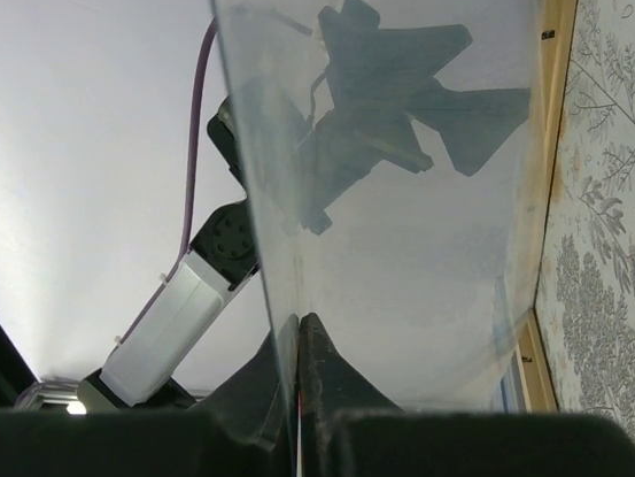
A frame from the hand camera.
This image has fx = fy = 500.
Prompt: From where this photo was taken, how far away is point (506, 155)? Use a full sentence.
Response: The estimated depth of point (506, 155) from the camera is 36.4 centimeters.

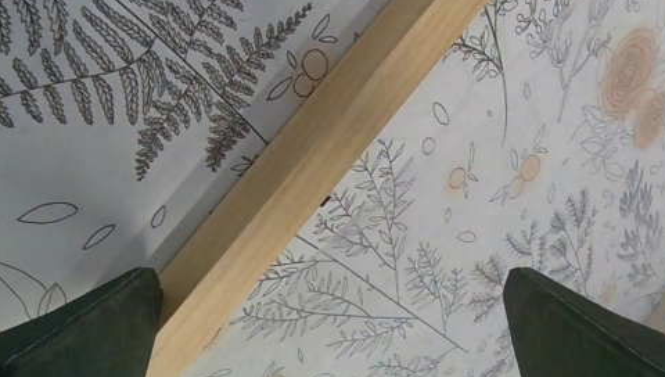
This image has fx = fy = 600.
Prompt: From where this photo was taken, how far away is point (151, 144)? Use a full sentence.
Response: The estimated depth of point (151, 144) from the camera is 14.4 centimeters.

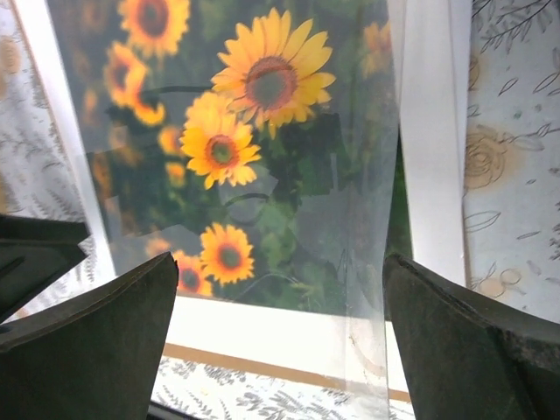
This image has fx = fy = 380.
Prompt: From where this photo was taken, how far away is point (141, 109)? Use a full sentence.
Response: The estimated depth of point (141, 109) from the camera is 26.2 centimeters.

